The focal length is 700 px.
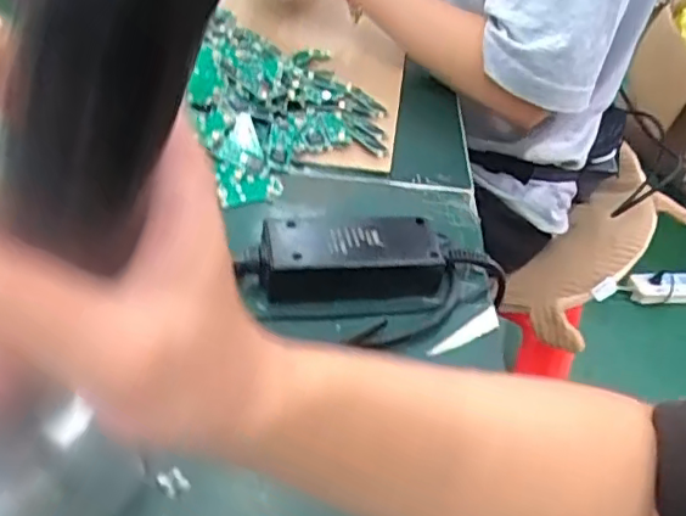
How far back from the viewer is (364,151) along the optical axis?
1.941ft

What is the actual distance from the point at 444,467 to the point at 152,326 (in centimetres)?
14.8

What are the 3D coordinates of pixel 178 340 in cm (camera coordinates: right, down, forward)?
(-4.2, 2.1, 18.0)

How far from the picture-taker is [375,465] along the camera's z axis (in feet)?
0.86

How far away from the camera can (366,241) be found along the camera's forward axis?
1.517 feet

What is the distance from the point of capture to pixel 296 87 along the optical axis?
2.052ft

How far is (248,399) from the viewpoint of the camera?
0.708 ft

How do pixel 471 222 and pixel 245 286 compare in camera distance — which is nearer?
pixel 245 286

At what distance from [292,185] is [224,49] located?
17.2 cm

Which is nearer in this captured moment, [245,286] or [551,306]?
[245,286]

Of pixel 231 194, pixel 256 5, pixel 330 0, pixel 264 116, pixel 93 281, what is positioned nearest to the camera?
pixel 93 281

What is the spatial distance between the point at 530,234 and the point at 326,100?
14.16 inches

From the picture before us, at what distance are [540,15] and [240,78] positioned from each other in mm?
267

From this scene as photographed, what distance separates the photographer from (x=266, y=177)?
21.85 inches

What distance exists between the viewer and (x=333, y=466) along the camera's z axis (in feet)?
0.84

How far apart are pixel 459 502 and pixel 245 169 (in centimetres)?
33.8

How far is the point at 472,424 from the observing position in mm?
280

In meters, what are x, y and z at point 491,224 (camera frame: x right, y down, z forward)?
(0.182, -0.041, 0.856)

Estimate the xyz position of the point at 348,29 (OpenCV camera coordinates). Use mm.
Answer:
(6, -247, 757)

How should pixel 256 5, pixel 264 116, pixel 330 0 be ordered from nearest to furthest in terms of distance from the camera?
pixel 264 116 < pixel 330 0 < pixel 256 5

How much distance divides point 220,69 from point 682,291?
1383 millimetres

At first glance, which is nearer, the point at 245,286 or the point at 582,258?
the point at 245,286

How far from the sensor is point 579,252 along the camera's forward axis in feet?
2.96
